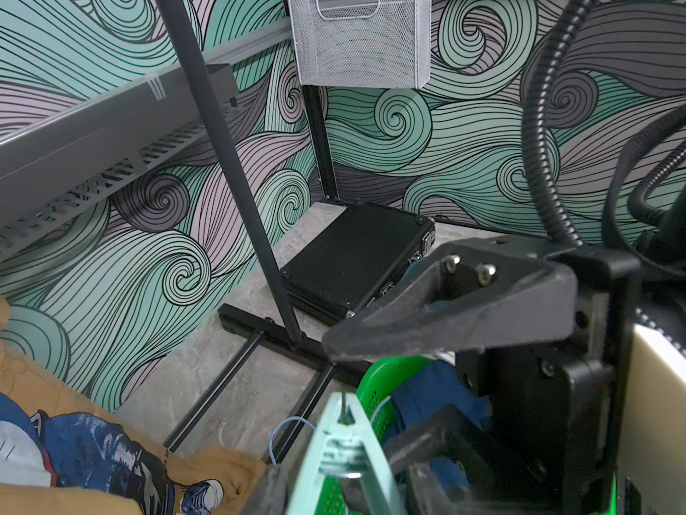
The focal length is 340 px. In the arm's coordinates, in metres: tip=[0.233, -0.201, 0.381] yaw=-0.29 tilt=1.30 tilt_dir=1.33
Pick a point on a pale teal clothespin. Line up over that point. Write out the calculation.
Pale teal clothespin: at (344, 453)
Spot straight below the gripper: (350, 492)
Error right in the image ≈ -0.001 m
Error up in the image ≈ 0.010 m
Image right, in the arm's axes = (cos(yaw), sin(yaw)) = (cos(-0.29), sin(-0.29)) = (0.958, -0.286)
Image up, in the arm's axes = (-sin(yaw), cos(yaw)) = (0.286, 0.958)
Move = error right × image right + error up × image up = -0.001 × (0.958, -0.286) + 0.010 × (0.286, 0.958) = (0.002, 0.010) m
Target = tip + move = (0.233, -0.201) + (0.002, 0.010) = (0.235, -0.191) m
Length of the move = √(0.002² + 0.010²) = 0.010 m
Lined up before the move (within 0.02 m)? 0.010 < 0.02, so yes
